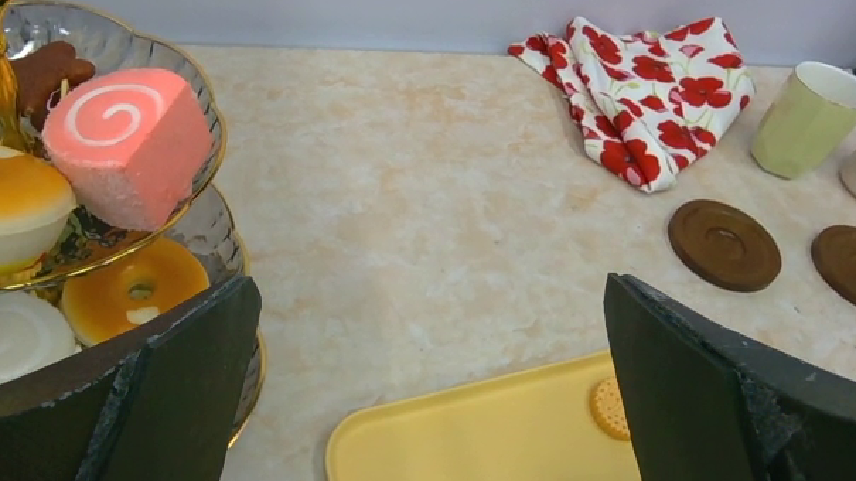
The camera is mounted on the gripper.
Reading the image line by line, starting at the top like a page of text, which of the white sweet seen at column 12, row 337 or the brown biscuit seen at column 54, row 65 comes earlier? -> the brown biscuit
To get rid of the white sweet with a single half-width crop, which side should I cut away, left or right? -> left
Which border of the frame, right or left, lies furthest from the white sweet? -> right
